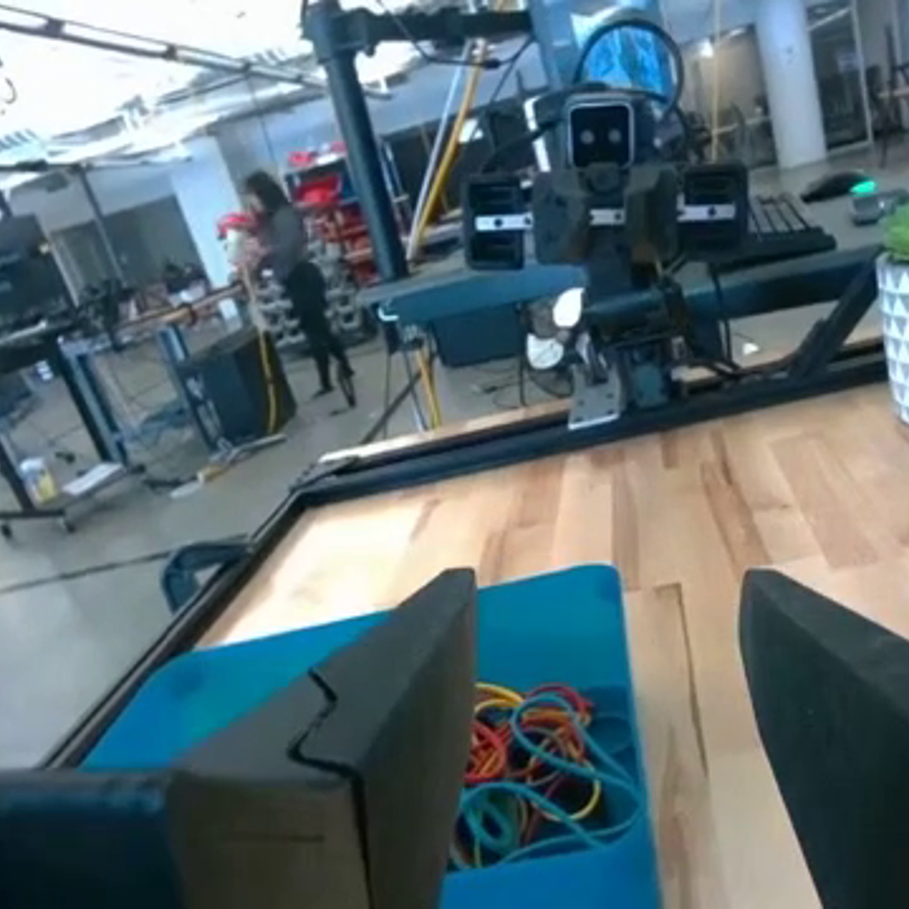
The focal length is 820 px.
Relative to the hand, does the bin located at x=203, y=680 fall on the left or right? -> left
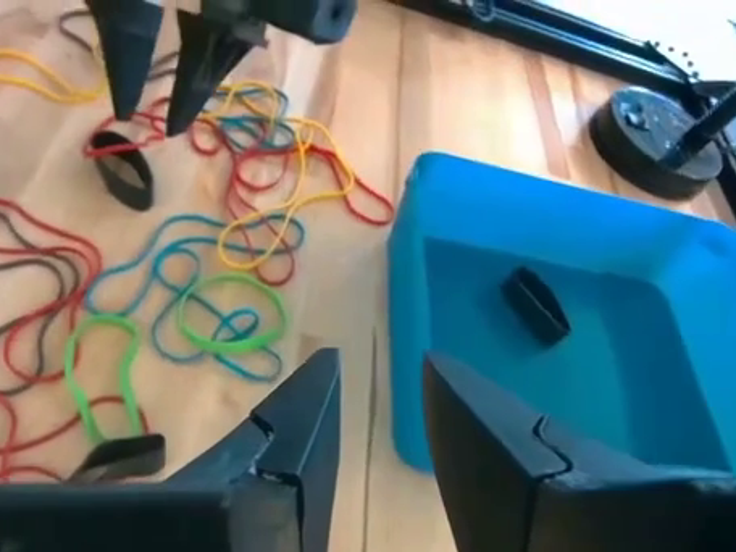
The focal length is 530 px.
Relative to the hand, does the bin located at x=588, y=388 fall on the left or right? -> right
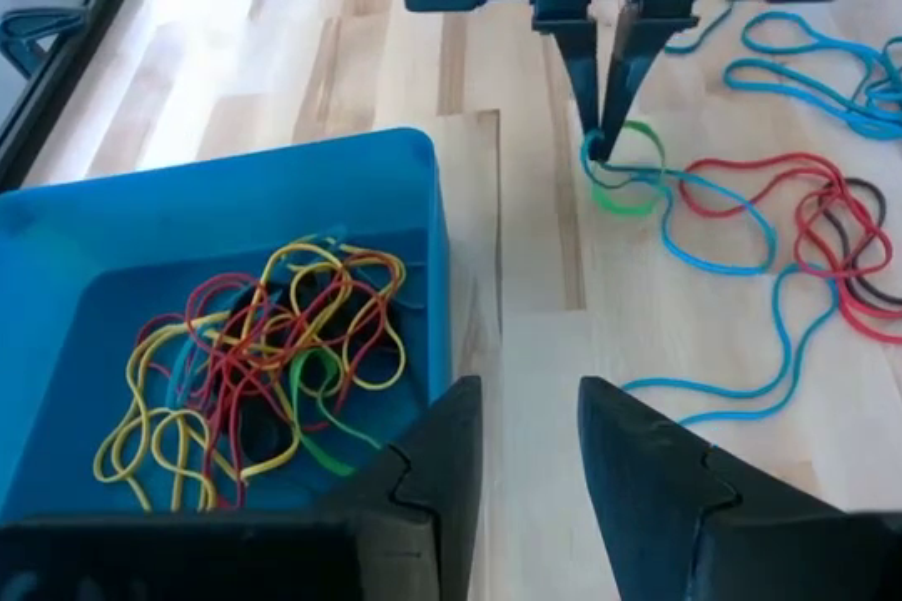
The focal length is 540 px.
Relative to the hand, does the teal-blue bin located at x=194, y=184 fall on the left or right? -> left
